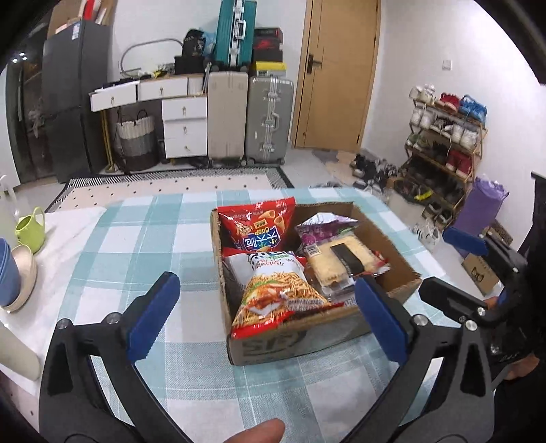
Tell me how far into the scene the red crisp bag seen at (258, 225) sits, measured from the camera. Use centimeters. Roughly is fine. ~27 centimeters
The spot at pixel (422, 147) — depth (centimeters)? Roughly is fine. ~173 centimeters
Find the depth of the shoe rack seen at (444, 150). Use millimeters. ~1499 millimeters
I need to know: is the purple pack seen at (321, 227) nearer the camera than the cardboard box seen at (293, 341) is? No
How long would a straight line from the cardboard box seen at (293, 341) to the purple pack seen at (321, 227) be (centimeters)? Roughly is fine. ~16 centimeters
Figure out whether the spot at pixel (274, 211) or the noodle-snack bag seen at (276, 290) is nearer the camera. The noodle-snack bag seen at (276, 290)
